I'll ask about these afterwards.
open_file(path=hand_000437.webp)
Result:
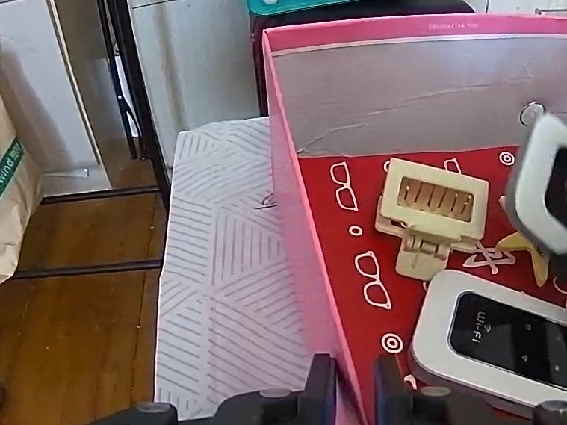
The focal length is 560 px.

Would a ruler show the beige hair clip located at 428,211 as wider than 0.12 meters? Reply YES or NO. NO
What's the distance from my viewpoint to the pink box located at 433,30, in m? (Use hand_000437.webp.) 0.290 meters
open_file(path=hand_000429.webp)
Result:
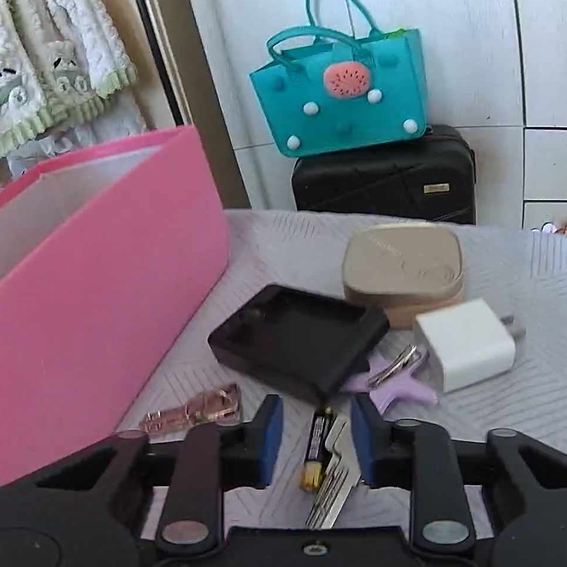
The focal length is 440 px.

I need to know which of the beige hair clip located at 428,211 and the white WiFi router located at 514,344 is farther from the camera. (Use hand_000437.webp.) the beige hair clip
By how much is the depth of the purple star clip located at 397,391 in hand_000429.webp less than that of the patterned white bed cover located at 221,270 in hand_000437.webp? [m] 0.094 meters
